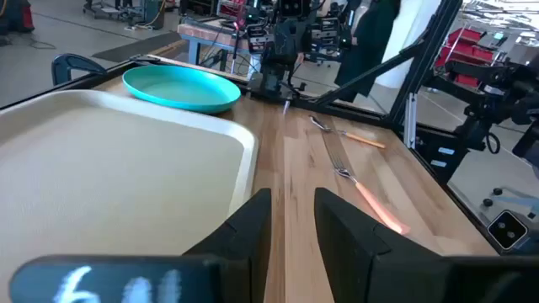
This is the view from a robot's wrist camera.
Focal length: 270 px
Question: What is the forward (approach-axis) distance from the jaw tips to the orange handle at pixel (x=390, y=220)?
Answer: approximately 0.234 meters

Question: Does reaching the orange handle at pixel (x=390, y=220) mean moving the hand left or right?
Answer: right

